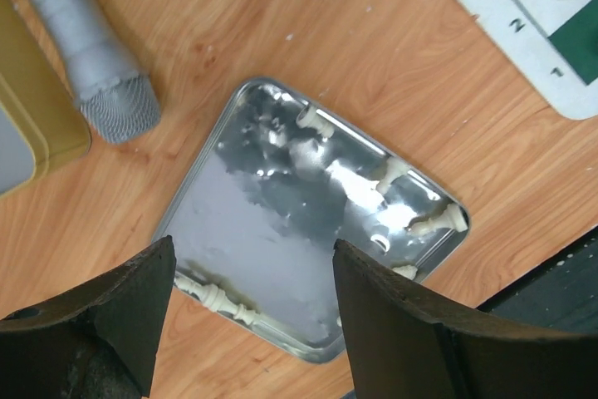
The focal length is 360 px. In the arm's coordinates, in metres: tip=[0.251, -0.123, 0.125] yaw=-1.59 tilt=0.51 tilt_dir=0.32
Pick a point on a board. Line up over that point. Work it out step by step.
Board: pixel (545, 32)
Going straight down, the gripper lands at: (284, 165)
Offset right in the image ≈ 0.140 m
Offset up in the image ≈ 0.087 m
Image right, in the arm's axes = (cos(yaw), sin(yaw)) = (cos(-1.59), sin(-1.59)) = (-0.019, -1.000)
Image up, in the arm's axes = (-sin(yaw), cos(yaw)) = (1.000, -0.019)
Move = offset right * image right + offset up * image up = 0.140 * (-0.019, -1.000) + 0.087 * (1.000, -0.019) = (0.084, -0.142) m
Target = tip + move = (0.251, -0.123) + (0.084, -0.142) = (0.335, -0.265) m
Length of the move = sqrt(0.084^2 + (-0.142)^2) = 0.165 m
Lined up already (within 0.02 m)? 0.165 >= 0.02, so no
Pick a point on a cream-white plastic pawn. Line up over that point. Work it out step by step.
Cream-white plastic pawn: pixel (308, 120)
Going straight down, the gripper lands at: (284, 165)
Offset right in the image ≈ 0.014 m
Offset up in the image ≈ 0.034 m
Image right, in the arm's axes = (cos(yaw), sin(yaw)) = (cos(-1.59), sin(-1.59)) = (-0.019, -1.000)
Image up, in the arm's axes = (-sin(yaw), cos(yaw)) = (1.000, -0.019)
Move = offset right * image right + offset up * image up = 0.014 * (-0.019, -1.000) + 0.034 * (1.000, -0.019) = (0.034, -0.015) m
Target = tip + move = (0.251, -0.123) + (0.034, -0.015) = (0.285, -0.138) m
Length of the move = sqrt(0.034^2 + (-0.015)^2) = 0.037 m
Lined up already (within 0.02 m)? 0.037 >= 0.02, so no
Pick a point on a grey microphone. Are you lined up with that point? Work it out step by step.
Grey microphone: pixel (110, 83)
Going straight down, the gripper lands at: (284, 165)
Offset right in the image ≈ -0.097 m
Offset up in the image ≈ 0.055 m
Image right, in the arm's axes = (cos(yaw), sin(yaw)) = (cos(-1.59), sin(-1.59)) = (-0.019, -1.000)
Image up, in the arm's axes = (-sin(yaw), cos(yaw)) = (1.000, -0.019)
Move = offset right * image right + offset up * image up = -0.097 * (-0.019, -1.000) + 0.055 * (1.000, -0.019) = (0.057, 0.096) m
Target = tip + move = (0.251, -0.123) + (0.057, 0.096) = (0.308, -0.027) m
Length of the move = sqrt(0.057^2 + 0.096^2) = 0.112 m
Lined up (within 0.02 m)? 0.112 >= 0.02, so no
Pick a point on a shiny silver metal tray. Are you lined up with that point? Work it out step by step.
Shiny silver metal tray: pixel (276, 195)
Going straight down, the gripper lands at: (284, 165)
Offset right in the image ≈ -0.006 m
Offset up in the image ≈ -0.024 m
Image right, in the arm's axes = (cos(yaw), sin(yaw)) = (cos(-1.59), sin(-1.59)) = (-0.019, -1.000)
Image up, in the arm's axes = (-sin(yaw), cos(yaw)) = (1.000, -0.019)
Move = offset right * image right + offset up * image up = -0.006 * (-0.019, -1.000) + (-0.024) * (1.000, -0.019) = (-0.024, 0.006) m
Target = tip + move = (0.251, -0.123) + (-0.024, 0.006) = (0.227, -0.117) m
Length of the move = sqrt((-0.024)^2 + 0.006^2) = 0.025 m
Lined up (within 0.02 m)? 0.025 >= 0.02, so no
